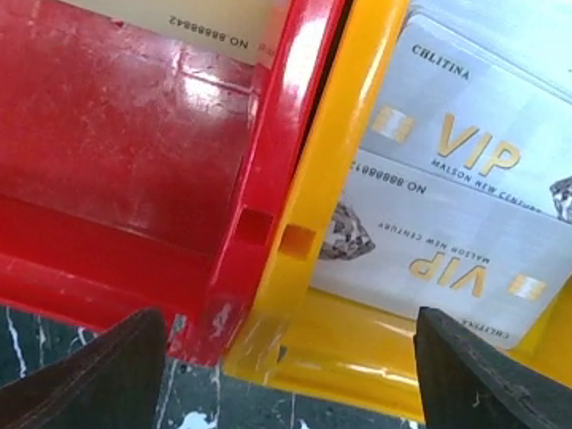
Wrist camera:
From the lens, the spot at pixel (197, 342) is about 16.6 cm away.
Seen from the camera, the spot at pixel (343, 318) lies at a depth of 19.8 cm.
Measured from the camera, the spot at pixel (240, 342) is 15.4 cm away.
